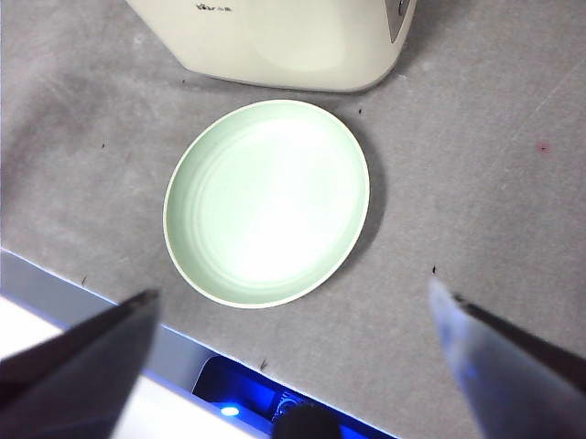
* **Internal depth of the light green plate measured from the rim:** 0.022 metres
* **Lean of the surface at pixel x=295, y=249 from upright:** 89 deg
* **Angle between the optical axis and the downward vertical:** 25 deg
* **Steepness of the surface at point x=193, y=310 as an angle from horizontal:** 0 deg
